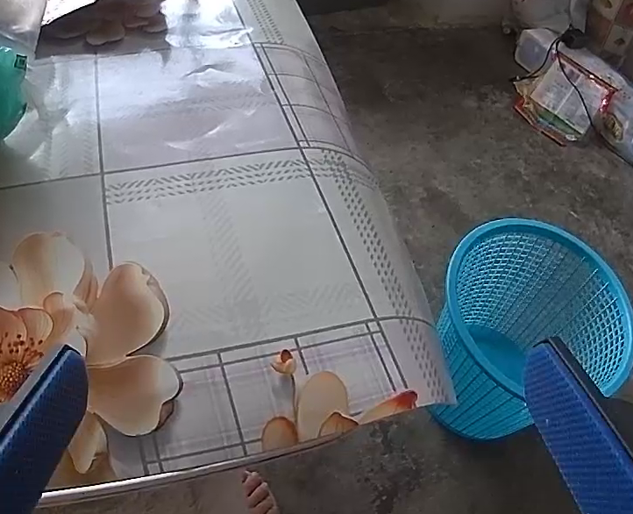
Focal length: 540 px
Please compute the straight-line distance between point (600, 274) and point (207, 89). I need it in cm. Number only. 55.0
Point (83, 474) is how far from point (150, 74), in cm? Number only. 22.5
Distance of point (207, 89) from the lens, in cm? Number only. 29.2
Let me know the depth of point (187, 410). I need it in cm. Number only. 18.3
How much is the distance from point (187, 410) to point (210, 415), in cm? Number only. 0.9
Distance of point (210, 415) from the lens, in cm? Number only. 18.4
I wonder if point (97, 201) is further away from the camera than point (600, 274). no
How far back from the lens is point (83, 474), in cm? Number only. 16.3
